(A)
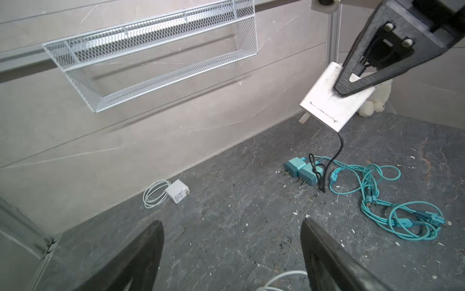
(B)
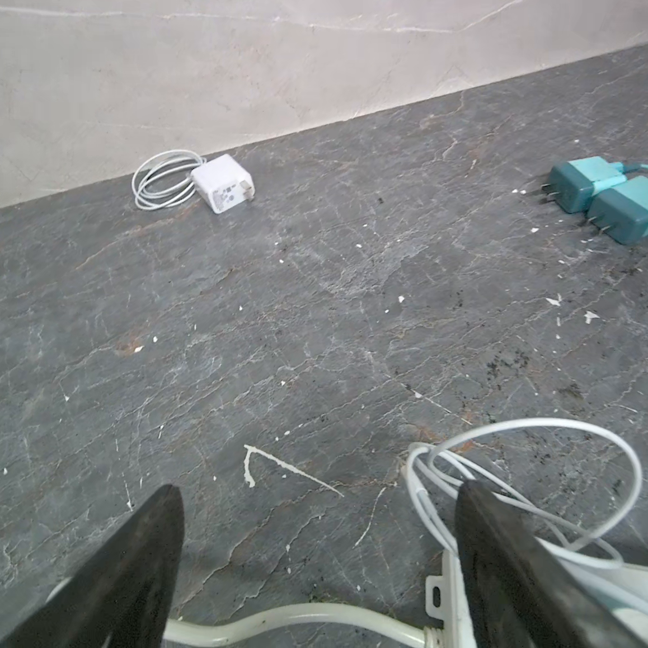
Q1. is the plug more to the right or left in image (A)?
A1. right

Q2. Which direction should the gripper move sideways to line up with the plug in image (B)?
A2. right

